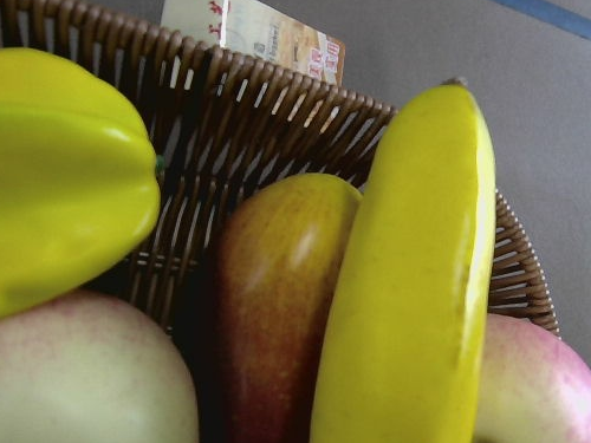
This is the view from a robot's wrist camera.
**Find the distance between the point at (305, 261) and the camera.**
145 millimetres

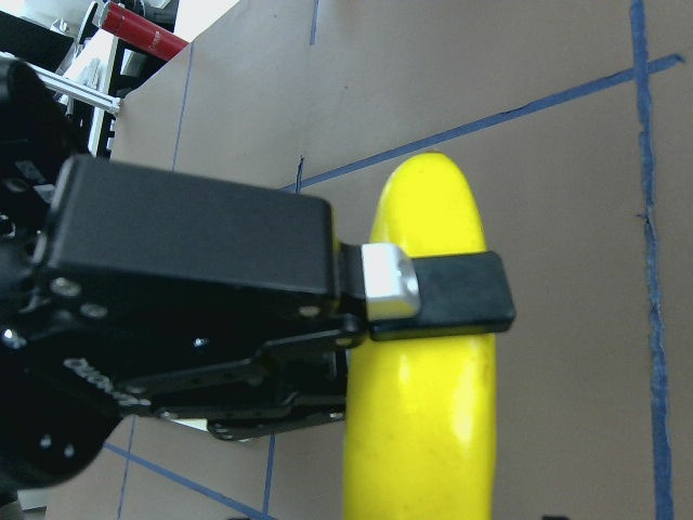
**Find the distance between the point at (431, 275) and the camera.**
129 millimetres

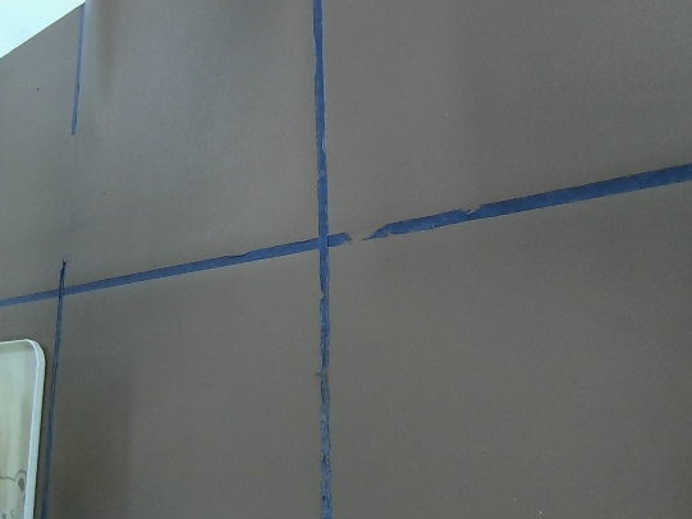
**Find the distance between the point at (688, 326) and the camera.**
339 millimetres

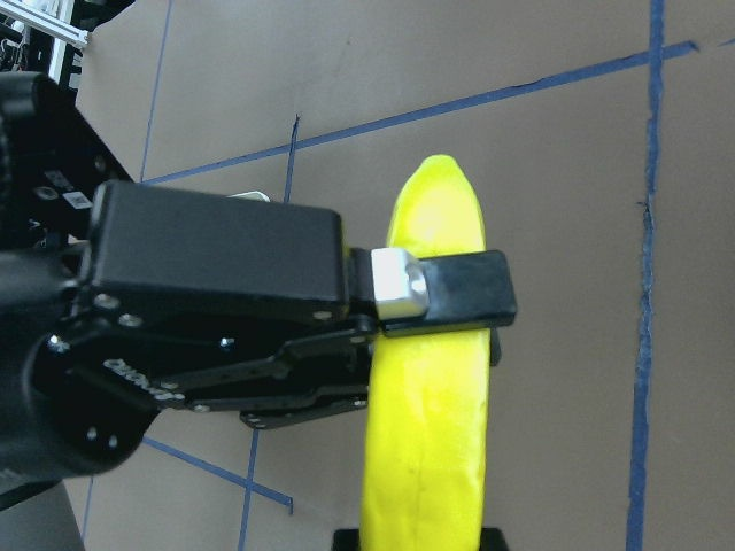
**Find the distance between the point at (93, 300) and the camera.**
120 millimetres

